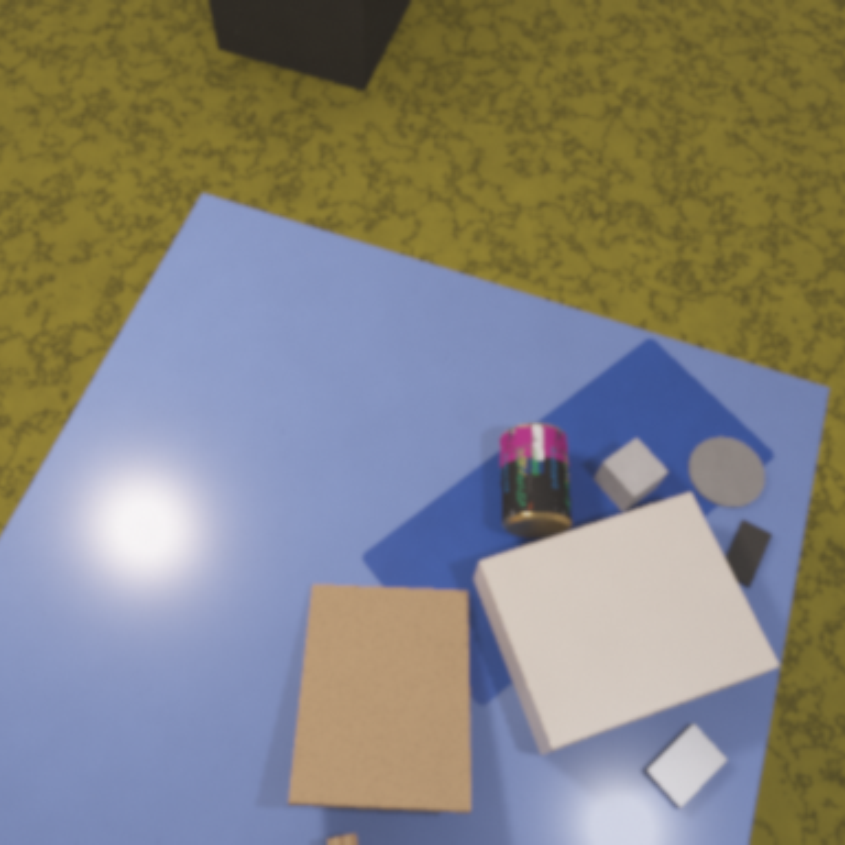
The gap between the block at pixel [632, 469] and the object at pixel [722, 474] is 4 cm.
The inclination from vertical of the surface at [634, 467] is 90°.
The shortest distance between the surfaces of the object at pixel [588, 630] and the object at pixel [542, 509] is 1 cm.
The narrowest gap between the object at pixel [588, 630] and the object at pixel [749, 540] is 2 cm.
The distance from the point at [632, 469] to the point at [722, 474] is 13 cm.
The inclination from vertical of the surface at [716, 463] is 90°.
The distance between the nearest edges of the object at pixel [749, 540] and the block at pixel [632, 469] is 10 cm.
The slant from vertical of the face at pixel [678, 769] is 90°.
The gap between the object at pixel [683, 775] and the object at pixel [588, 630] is 2 cm.
